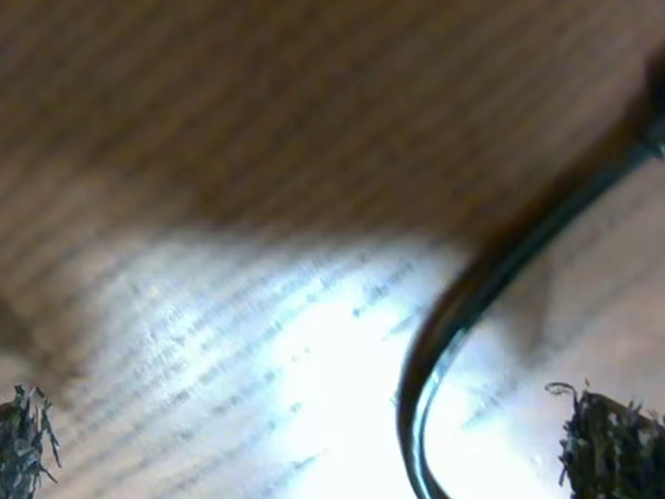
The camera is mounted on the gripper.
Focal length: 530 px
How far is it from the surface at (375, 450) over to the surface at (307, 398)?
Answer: 0.8 in
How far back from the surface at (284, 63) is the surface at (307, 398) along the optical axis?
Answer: 1.0 in
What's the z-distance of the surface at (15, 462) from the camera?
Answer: 3.3 in
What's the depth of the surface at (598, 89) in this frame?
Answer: 3.7 in
